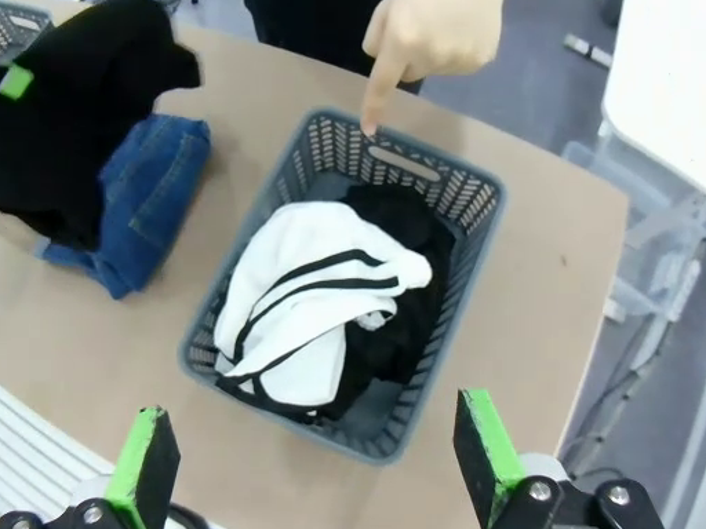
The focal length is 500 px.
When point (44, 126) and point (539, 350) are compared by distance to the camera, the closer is point (44, 126).
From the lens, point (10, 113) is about 30.8 cm away.
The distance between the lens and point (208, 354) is 49.6 cm.
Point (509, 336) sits 57.2 cm from the camera.
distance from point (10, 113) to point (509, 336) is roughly 55.7 cm
